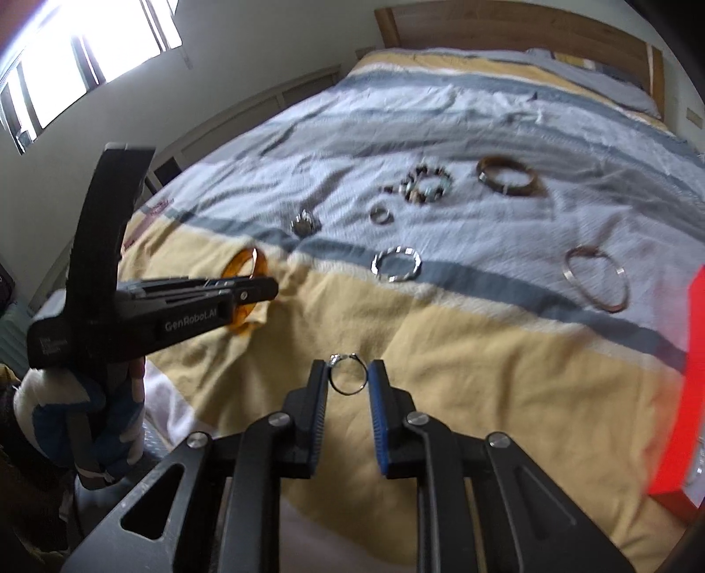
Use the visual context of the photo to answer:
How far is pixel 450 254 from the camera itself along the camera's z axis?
203mm

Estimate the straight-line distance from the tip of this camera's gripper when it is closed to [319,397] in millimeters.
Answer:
38

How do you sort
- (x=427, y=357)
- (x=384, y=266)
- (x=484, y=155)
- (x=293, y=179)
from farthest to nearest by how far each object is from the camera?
(x=293, y=179) → (x=484, y=155) → (x=384, y=266) → (x=427, y=357)

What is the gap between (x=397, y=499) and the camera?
10.4 centimetres

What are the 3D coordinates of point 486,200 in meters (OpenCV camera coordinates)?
(0.137, -0.097, 0.234)

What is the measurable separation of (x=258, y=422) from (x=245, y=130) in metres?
1.64

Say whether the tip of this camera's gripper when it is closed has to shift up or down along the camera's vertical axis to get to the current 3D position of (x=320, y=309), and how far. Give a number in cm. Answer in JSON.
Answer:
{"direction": "up", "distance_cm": 2.7}

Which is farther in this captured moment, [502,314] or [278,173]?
[278,173]

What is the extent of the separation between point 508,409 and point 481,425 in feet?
0.06

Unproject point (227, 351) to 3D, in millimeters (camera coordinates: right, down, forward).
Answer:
(-99, 44, 201)

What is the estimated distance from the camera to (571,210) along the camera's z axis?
0.20 metres

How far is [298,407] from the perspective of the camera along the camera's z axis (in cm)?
8.7

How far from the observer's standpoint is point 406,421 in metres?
0.08

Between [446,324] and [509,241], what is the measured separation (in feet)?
0.32

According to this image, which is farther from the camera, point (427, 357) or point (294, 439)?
point (427, 357)

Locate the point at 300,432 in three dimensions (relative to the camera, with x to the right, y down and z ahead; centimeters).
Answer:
(-1.5, 4.2, 7.5)

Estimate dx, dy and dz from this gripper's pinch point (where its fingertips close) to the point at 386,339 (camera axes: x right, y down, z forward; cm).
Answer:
(2.3, -0.9, 4.6)

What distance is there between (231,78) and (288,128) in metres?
1.02

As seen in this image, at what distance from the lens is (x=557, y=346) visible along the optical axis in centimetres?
13.1

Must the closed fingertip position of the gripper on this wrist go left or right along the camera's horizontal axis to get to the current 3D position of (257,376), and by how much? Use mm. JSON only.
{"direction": "left", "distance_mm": 65}

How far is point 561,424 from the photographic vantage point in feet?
0.34

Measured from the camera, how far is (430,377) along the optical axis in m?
0.15

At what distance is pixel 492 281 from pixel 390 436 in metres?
0.15

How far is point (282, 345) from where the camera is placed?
0.622ft

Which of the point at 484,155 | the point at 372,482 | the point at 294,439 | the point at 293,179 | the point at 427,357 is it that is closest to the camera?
the point at 294,439

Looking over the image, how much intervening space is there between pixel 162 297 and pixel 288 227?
0.19 m
